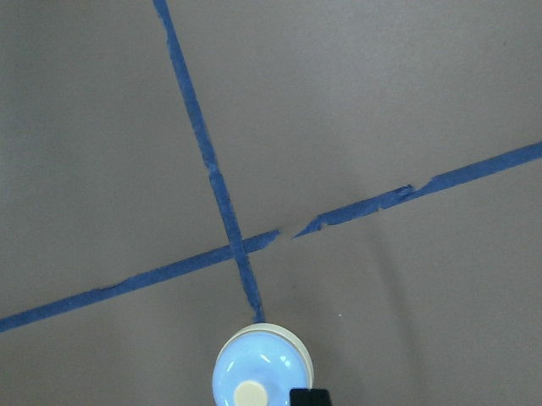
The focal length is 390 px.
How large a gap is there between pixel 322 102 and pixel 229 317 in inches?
6.51

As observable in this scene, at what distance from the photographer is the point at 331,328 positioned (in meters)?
0.26

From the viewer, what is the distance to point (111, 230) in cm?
29.6

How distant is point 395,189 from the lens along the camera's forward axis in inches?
10.39

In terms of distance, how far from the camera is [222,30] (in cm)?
29.5

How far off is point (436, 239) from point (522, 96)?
11.0cm

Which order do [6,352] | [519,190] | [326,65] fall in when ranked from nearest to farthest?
1. [519,190]
2. [326,65]
3. [6,352]

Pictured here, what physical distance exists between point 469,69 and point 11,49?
0.36 meters

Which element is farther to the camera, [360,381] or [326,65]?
[326,65]

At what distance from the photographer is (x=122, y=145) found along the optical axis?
0.986 ft

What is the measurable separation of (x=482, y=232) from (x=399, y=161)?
70 mm

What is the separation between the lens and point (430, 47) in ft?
0.88

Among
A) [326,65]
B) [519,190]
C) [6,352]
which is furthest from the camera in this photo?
[6,352]

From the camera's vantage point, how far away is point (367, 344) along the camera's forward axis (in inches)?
10.18

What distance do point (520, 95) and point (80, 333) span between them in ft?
1.15

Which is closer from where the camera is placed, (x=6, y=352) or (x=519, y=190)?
(x=519, y=190)

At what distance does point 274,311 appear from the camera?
27.0 cm

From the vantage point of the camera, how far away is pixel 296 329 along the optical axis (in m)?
0.27

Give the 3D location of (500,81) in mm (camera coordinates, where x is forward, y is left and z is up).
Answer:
(259, -152, 80)

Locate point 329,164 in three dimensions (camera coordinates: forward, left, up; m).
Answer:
(0.273, -0.040, 0.026)

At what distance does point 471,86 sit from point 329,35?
0.338 ft

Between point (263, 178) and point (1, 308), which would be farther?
point (1, 308)

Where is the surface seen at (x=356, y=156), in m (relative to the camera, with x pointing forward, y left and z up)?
(0.270, -0.059, 0.032)
